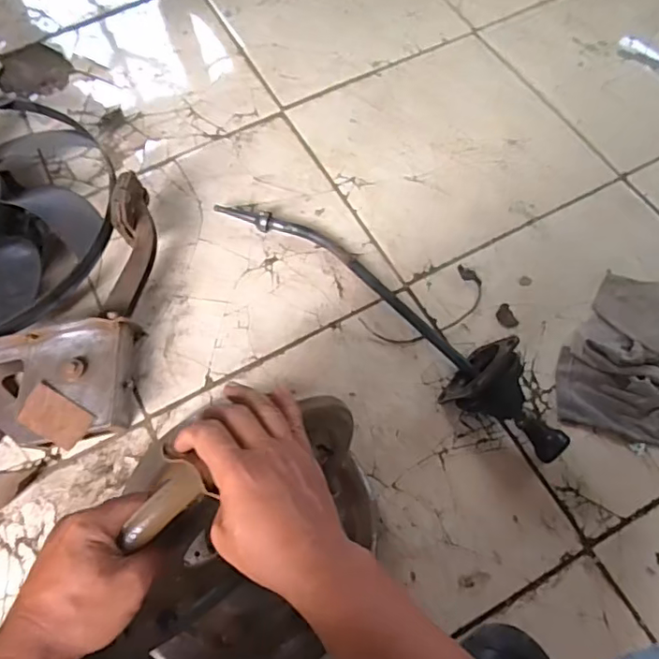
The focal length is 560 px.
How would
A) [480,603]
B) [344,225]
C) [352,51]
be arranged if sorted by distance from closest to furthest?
[480,603] → [344,225] → [352,51]

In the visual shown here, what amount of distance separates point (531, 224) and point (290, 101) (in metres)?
0.44

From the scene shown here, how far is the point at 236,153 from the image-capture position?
0.90 m

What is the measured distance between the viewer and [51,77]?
98.1cm

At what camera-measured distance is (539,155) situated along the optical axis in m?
0.87

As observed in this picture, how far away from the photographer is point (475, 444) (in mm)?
710

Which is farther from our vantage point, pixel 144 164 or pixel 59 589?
pixel 144 164

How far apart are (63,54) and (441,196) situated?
720mm

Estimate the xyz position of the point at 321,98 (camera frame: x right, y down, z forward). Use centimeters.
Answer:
(-1.3, -38.6, 93.2)

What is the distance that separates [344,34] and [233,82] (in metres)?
0.22

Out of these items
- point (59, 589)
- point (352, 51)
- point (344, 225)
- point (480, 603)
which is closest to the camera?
point (59, 589)

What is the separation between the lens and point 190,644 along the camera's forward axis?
59.6 centimetres

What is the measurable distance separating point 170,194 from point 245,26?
14.52 inches

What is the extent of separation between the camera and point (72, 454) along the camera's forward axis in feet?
2.37

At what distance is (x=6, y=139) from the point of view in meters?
0.94

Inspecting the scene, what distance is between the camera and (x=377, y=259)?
82.0 centimetres

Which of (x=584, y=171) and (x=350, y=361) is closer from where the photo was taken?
(x=350, y=361)

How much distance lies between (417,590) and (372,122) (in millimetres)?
692

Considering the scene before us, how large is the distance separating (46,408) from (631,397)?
2.394 feet

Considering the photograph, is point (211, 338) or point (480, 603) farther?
point (211, 338)

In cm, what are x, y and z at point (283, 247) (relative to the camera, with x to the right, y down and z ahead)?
(-6.9, -12.3, 83.3)

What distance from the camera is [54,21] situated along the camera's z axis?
103.0 centimetres

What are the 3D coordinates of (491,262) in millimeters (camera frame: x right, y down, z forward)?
(235, -97, 805)
